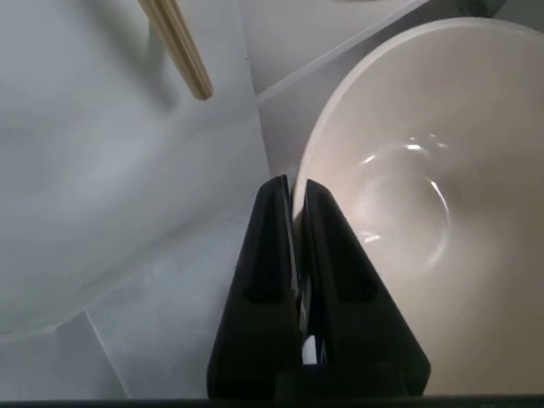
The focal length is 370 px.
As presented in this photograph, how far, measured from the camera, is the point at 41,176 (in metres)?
0.207

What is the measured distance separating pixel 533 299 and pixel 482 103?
0.079m

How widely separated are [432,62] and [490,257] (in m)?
0.085

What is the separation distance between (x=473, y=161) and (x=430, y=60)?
0.174 ft

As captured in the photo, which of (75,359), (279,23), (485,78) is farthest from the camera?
(75,359)

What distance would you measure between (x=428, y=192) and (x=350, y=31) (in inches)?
8.26

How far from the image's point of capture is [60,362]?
0.592 m

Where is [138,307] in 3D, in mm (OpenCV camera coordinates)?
(-262, 204, 719)

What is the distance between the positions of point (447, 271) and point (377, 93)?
0.083m

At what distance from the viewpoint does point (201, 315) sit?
72.4 centimetres

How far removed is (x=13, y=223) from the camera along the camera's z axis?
232mm

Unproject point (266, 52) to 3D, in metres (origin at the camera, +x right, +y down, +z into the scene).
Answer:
(-0.005, -0.130, 0.319)

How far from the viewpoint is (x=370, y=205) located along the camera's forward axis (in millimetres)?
162

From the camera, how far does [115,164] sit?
0.828 feet

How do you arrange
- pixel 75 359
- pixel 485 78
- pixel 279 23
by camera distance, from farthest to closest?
pixel 75 359, pixel 279 23, pixel 485 78

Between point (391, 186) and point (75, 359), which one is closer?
point (391, 186)

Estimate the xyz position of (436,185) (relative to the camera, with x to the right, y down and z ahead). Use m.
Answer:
(0.074, -0.008, 0.166)

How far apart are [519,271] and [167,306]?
0.672 meters

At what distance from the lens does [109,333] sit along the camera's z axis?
2.350ft

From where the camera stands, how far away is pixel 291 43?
0.320 meters

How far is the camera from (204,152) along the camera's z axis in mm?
326

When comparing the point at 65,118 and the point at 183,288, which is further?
the point at 183,288

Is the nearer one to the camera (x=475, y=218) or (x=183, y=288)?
(x=475, y=218)
